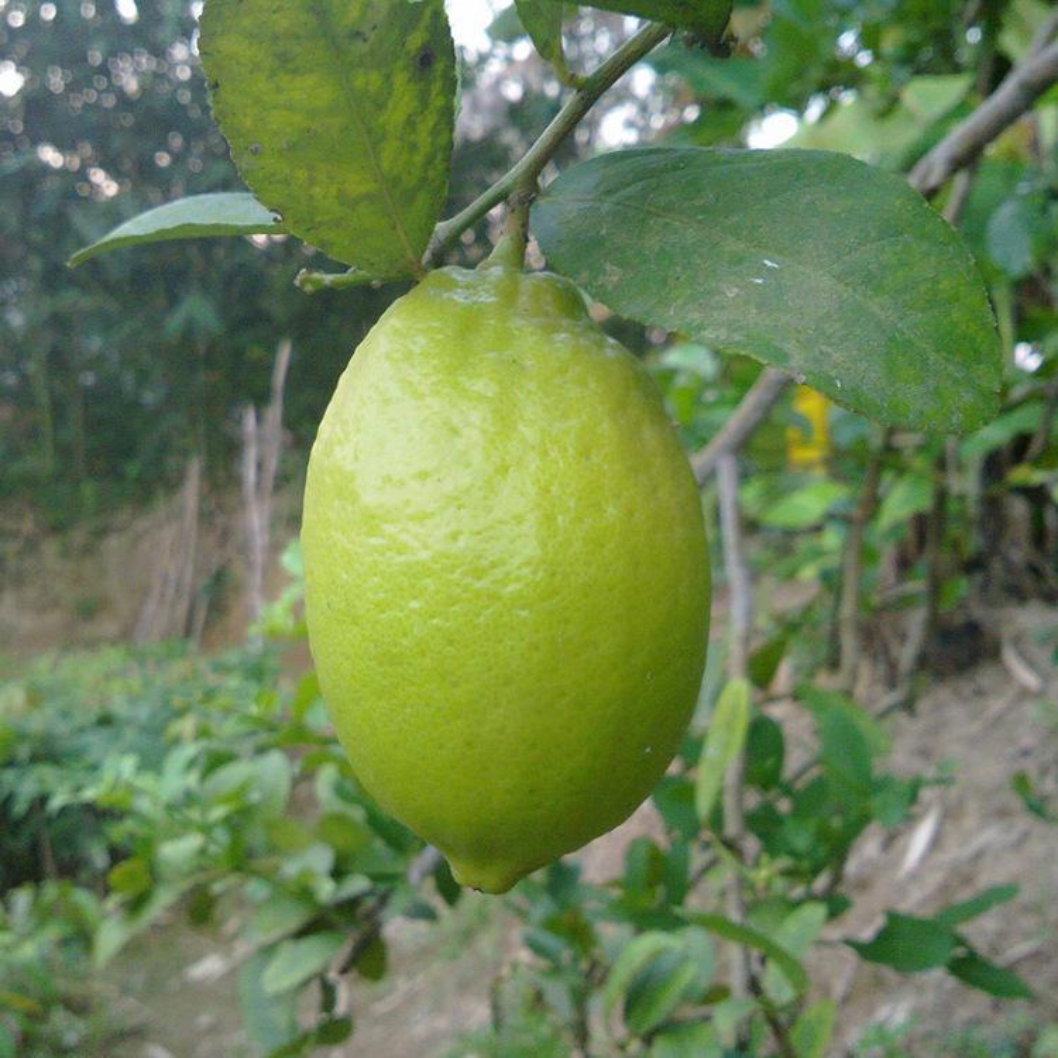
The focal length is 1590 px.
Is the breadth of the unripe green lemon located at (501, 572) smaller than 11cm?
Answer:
Yes.
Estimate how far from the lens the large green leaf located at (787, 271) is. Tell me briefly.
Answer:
Roughly 22.2cm from the viewpoint.
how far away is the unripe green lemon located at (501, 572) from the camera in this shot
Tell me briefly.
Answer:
Maybe 23.0cm.
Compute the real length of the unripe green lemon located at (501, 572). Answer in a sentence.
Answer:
I'd put the unripe green lemon located at (501, 572) at 8.9cm.
